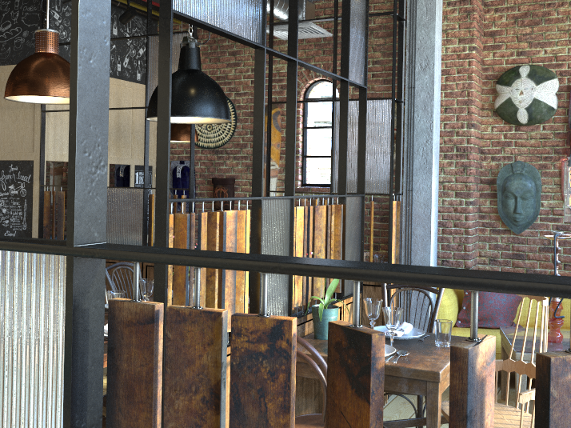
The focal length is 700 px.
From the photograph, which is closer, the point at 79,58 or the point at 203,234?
the point at 79,58

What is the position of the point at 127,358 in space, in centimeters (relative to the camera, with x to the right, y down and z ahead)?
(-16, 14, 71)

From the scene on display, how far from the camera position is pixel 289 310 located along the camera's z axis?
11.3ft

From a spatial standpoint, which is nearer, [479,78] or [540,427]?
[540,427]

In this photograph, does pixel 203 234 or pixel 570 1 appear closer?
pixel 203 234

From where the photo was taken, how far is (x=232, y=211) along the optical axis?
2.90m

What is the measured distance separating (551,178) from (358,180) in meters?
2.53

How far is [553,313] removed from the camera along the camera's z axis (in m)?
4.58

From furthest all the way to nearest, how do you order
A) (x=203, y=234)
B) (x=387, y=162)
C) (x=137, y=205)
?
(x=137, y=205) → (x=387, y=162) → (x=203, y=234)

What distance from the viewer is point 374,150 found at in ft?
16.2

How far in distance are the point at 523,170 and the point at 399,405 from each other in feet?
8.00

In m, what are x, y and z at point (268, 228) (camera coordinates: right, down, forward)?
(-0.08, 0.06, 3.21)

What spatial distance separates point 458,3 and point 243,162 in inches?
105

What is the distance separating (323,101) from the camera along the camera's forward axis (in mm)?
5065

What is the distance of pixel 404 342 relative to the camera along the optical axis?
3.49 meters

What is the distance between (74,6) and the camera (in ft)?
2.31

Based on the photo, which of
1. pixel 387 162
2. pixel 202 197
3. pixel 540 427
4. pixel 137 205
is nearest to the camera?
pixel 540 427

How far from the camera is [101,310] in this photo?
2.49ft

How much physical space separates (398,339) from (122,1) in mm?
4667

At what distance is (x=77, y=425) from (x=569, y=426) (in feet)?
1.55

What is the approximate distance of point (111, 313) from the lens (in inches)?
28.3

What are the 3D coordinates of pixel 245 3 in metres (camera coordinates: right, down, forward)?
(-0.17, -0.89, 2.93)

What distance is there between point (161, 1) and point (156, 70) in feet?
11.0
